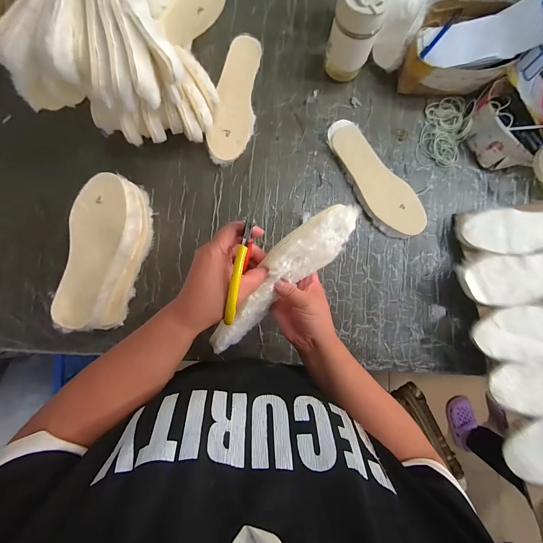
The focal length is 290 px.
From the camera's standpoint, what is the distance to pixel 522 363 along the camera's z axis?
0.475 metres

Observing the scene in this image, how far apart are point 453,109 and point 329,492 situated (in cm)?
69.9

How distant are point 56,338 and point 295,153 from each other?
58.5 centimetres

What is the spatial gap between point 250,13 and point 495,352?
0.804 m

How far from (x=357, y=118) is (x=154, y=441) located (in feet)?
2.100

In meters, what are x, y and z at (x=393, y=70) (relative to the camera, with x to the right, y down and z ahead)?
(0.240, -0.395, 0.562)

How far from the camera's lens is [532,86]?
1.770ft

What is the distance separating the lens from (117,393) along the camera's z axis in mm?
297

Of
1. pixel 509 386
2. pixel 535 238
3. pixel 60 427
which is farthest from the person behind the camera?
pixel 535 238

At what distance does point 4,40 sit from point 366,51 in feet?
1.824

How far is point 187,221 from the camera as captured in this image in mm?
567

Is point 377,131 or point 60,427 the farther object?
point 377,131

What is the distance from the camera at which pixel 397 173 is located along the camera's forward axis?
581 millimetres

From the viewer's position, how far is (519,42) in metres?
0.503

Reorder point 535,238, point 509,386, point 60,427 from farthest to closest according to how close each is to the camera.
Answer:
point 535,238, point 509,386, point 60,427

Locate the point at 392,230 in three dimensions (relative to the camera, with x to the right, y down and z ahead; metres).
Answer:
(0.239, -0.081, 0.566)

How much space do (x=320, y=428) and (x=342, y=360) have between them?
0.367ft

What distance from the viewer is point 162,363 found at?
0.308 meters

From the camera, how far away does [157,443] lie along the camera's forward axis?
23.3 centimetres

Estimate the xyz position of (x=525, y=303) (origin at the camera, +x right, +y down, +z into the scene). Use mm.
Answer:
(442, 55, 497)

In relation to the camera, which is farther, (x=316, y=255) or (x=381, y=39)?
(x=381, y=39)

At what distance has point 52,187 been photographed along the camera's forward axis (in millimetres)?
564
